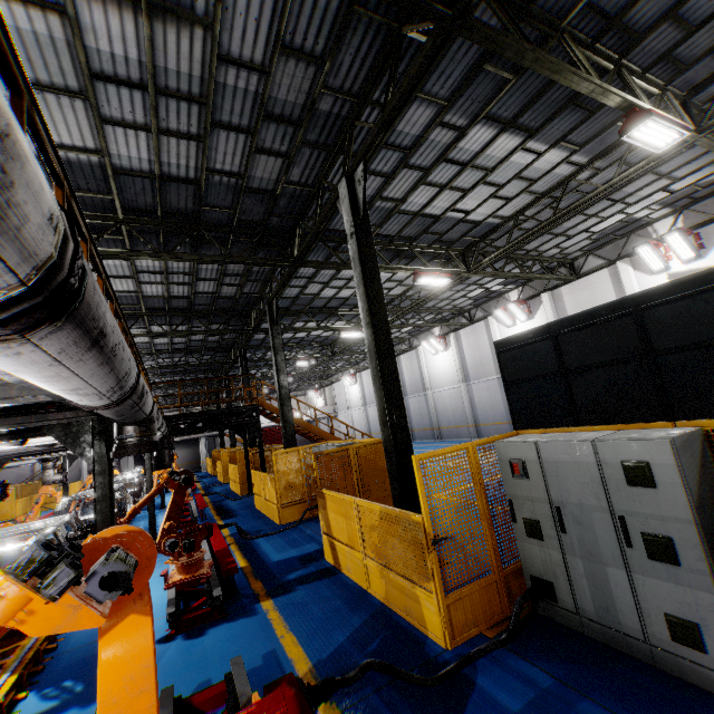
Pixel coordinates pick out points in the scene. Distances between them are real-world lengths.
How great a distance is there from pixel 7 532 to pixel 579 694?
9.40 m

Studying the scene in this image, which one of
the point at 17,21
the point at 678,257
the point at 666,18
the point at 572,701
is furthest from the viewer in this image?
the point at 678,257

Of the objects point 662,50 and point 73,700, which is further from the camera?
point 662,50

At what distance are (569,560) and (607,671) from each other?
967mm

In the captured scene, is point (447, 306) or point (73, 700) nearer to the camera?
point (73, 700)

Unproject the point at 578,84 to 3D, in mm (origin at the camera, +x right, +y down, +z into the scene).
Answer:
(3967, -4886, 6395)

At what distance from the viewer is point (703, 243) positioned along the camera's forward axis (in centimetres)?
1416

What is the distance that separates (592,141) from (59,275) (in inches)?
497

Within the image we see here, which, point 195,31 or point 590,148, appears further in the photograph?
point 590,148

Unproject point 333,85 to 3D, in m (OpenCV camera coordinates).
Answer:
(-0.46, -5.26, 6.91)

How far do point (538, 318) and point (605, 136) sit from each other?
40.1 ft

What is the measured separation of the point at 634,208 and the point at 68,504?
24155 millimetres

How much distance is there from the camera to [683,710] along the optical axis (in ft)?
9.86

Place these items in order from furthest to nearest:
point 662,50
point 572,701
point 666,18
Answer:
point 662,50, point 666,18, point 572,701

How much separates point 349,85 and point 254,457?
13.3 meters

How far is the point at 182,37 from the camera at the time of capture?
5680mm

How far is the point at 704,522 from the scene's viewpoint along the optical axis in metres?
3.16

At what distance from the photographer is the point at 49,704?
4449 mm

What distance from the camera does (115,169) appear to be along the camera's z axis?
8.02m

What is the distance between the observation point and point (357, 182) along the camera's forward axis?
764 centimetres

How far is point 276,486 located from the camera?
1140 centimetres

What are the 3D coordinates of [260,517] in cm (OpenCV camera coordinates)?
(-345, 572, 1276)

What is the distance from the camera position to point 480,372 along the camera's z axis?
24875 millimetres
